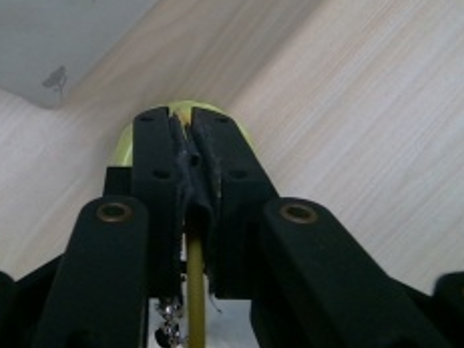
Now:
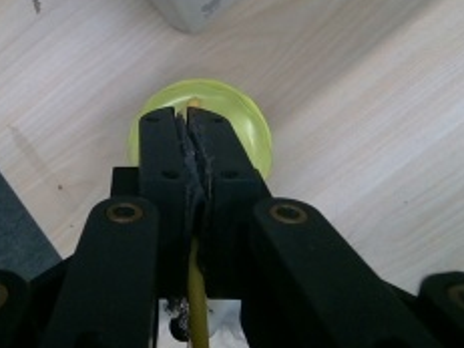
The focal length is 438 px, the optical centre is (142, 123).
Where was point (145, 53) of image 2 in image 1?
[9, 134]
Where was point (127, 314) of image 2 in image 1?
on the gripper
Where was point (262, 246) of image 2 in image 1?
on the gripper
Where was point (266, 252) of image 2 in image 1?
on the gripper
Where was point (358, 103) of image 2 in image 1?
hidden
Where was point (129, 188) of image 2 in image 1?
on the gripper
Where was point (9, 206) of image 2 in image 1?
out of view
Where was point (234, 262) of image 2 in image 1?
on the gripper
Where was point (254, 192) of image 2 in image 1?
on the gripper
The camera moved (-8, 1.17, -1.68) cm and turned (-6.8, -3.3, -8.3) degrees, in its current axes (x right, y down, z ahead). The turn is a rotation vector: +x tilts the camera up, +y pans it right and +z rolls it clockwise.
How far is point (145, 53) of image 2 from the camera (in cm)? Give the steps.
Match in image 1: (9, 134)
Lens distortion: small
Corrected for the turn = (9, 134) rotated by (6.8, 3.3, 8.3) degrees = (39, 65)
Parallax in x = 39 - 145 = -106 px
Pixels from centre = 39 - 142 = -103 px
Depth = (focal length * move right - pixels from centre * move ahead) / parallax = (438 * (-8) - (-103) * (-1.68)) / (-106) = (-3504 - 173.04) / (-106) = -3677.04 / (-106) = 34.7 cm
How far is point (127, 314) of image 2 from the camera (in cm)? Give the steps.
Match in image 1: it moves with the camera, so can't triangulate
Depth by eye ≈ 5.3 cm
